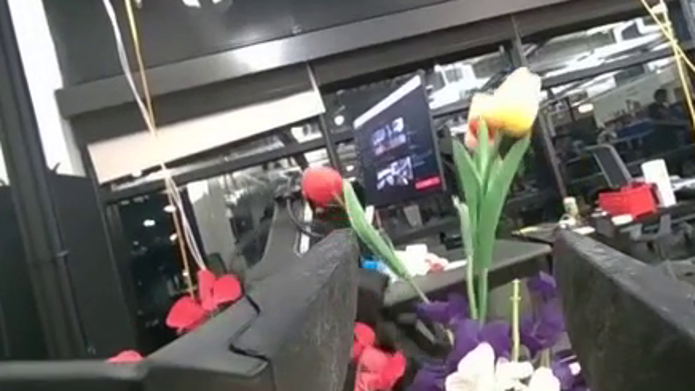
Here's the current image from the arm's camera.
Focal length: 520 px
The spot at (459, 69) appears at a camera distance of 3834mm.
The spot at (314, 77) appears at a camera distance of 3651mm.
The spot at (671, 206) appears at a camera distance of 2309mm.
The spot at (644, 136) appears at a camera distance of 3867mm.
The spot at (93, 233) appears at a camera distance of 3334mm.
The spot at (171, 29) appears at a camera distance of 3549mm.
